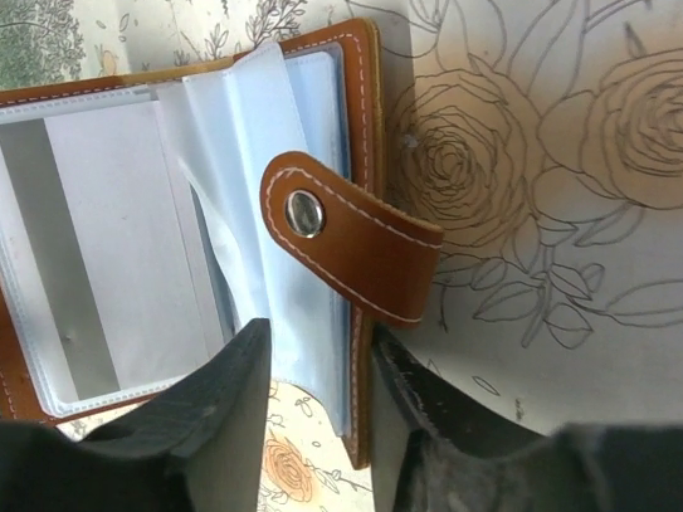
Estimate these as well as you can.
Query: Let me know the depth of the spot at pixel x=347, y=374. A rough figure will do.
Result: 14 cm
Query: Who's farther from the camera here, the spot at pixel x=67, y=210 or the spot at pixel x=250, y=76?
Result: The spot at pixel x=67, y=210
Query: Depth to the spot at pixel x=432, y=378, please. A rough figure will do.
Result: 10 cm
